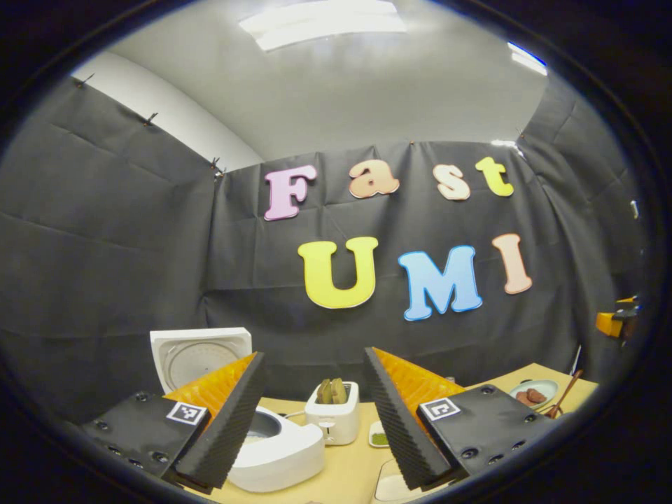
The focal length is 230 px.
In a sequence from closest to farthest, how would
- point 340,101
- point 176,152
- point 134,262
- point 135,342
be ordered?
point 135,342 → point 134,262 → point 176,152 → point 340,101

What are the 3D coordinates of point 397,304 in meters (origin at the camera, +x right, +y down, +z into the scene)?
(0.252, 0.238, 0.851)

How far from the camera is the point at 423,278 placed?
86.4 cm

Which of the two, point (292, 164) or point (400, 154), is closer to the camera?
point (400, 154)

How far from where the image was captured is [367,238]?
0.969m

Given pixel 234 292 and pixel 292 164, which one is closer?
pixel 234 292

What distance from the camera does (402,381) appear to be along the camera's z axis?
10.1cm

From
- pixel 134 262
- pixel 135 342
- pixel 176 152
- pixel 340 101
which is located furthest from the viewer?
pixel 340 101

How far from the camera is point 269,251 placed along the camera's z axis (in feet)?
3.403

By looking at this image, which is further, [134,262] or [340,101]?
[340,101]

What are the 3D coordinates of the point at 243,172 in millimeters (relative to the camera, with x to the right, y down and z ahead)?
(-591, -600, 1295)

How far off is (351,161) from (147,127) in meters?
1.181

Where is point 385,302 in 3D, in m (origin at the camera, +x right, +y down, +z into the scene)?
(0.202, 0.227, 0.867)

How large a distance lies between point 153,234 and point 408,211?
46.54 inches

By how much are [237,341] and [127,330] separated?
572 mm

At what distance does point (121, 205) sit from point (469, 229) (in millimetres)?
1518

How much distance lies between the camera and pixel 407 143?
112.1cm

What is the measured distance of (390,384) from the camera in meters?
0.097

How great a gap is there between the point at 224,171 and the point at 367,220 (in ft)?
3.688

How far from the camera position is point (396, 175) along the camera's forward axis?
105.3cm

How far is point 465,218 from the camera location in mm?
899

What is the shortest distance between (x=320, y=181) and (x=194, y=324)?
107.5 centimetres

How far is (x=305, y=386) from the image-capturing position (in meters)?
0.807
